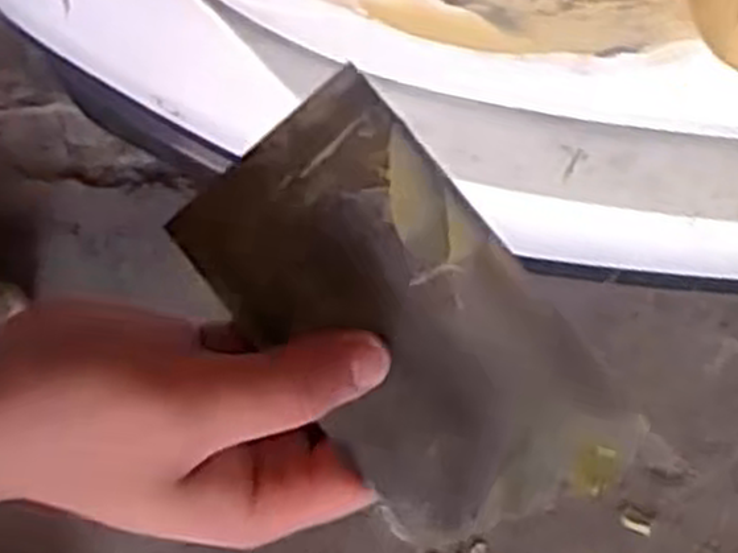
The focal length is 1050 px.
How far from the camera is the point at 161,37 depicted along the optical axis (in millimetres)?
673

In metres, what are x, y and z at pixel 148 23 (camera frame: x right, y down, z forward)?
(-0.136, -0.157, 0.668)

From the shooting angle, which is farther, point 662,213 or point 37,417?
point 662,213

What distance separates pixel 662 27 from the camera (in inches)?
20.47

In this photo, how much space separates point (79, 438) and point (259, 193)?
0.288 feet

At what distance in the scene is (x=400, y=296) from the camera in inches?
11.95

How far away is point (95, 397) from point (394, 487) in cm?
8.7

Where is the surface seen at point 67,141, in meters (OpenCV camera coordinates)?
(-0.395, -0.176, 1.411)

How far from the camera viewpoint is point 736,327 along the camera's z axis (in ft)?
4.76

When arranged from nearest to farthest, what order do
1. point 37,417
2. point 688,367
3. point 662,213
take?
point 37,417
point 662,213
point 688,367

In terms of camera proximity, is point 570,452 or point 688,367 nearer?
point 570,452

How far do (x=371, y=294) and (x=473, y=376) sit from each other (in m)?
0.04

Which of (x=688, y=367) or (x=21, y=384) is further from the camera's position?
(x=688, y=367)

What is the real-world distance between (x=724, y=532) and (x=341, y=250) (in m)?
1.15

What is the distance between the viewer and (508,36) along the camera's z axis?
0.52 m

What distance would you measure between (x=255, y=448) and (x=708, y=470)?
1165 millimetres

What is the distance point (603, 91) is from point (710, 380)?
0.91 metres

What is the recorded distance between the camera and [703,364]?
1428 mm

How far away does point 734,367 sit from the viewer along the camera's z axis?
141.8 cm

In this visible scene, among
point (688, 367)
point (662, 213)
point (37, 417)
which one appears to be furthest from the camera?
point (688, 367)

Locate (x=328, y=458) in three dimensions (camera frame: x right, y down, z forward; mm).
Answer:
(-12, 53, 301)

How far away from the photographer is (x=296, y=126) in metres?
0.31

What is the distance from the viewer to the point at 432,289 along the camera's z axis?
302 mm
